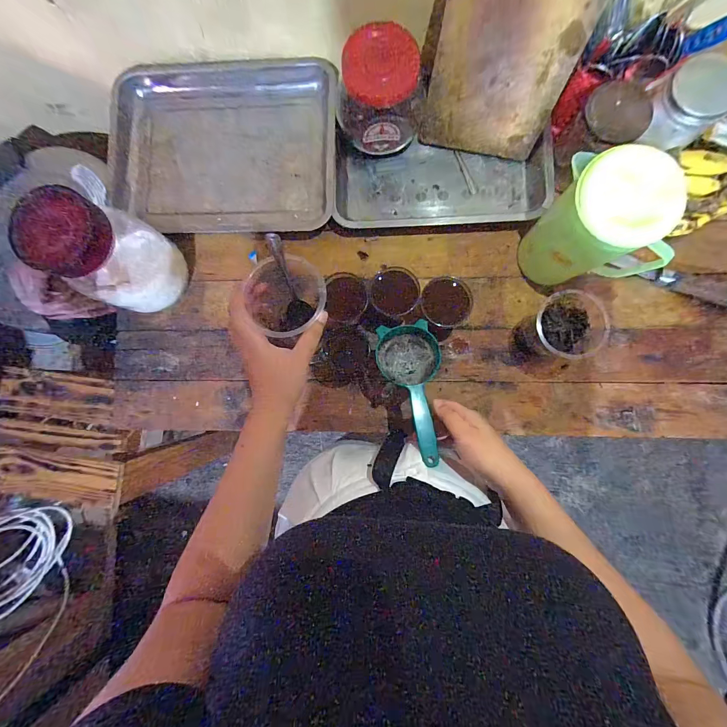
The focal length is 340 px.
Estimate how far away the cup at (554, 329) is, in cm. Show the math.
Edges: (512, 330), (610, 330)
Physical size ≈ 14.2 cm
Apparent size = 610 − 512 = 98 px
Depth = focal length × physical size ÷ apparent size = 340 × 14.2 ÷ 98 = 49.3 cm
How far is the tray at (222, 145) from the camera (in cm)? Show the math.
Edges: (109, 145), (335, 145)
Physical size ≈ 38.2 cm
Apparent size = 335 − 109 = 226 px
Depth = focal length × physical size ÷ apparent size = 340 × 38.2 ÷ 226 = 57.5 cm
